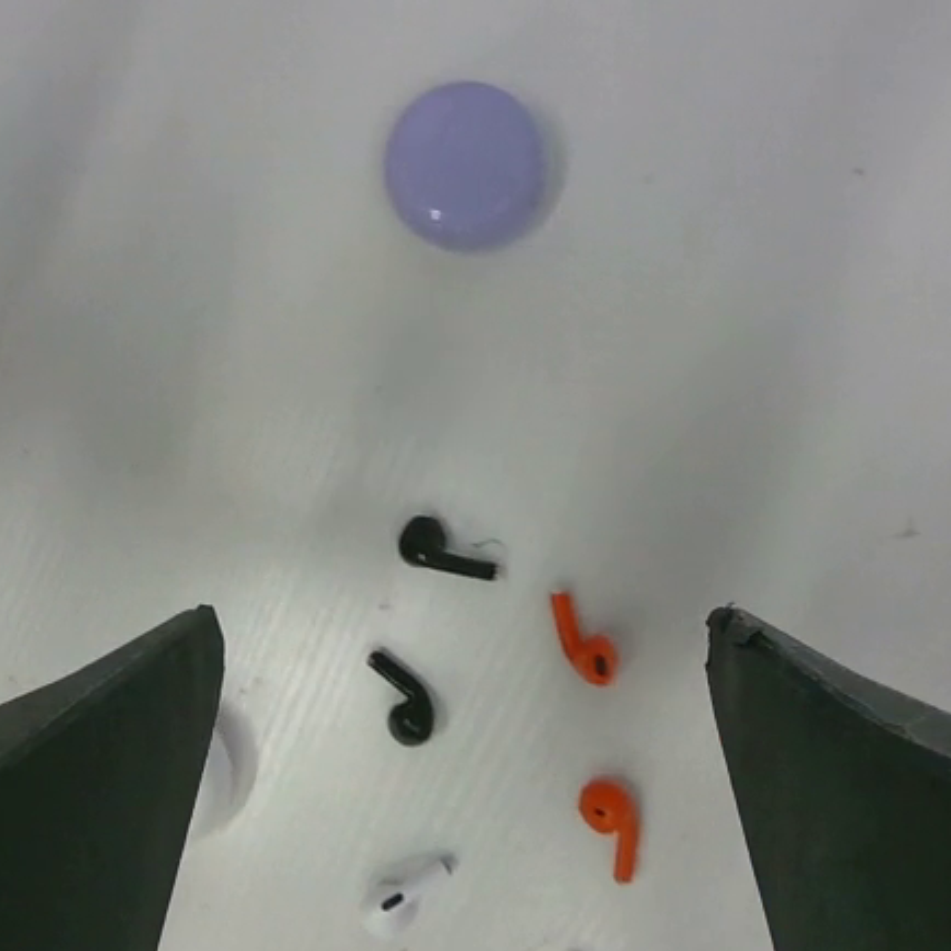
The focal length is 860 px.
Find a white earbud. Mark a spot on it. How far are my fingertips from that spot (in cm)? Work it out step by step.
Where the fingertips would meet: pixel (462, 625), depth ≈ 14.9 cm
White earbud: pixel (393, 903), depth ≈ 27.1 cm
Forward = object depth - fingertip depth = 27.1 - 14.9 = 12.2 cm
Right of the fingertips ≈ -2.4 cm
Down from the fingertips ≈ 10.3 cm
Total distance = √(forward² + right² + down²) = √(12.2² + (-2.4)² + 10.3²) = 16.1 cm
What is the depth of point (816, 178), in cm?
25.3
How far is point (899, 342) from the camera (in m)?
0.250
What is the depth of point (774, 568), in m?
0.258
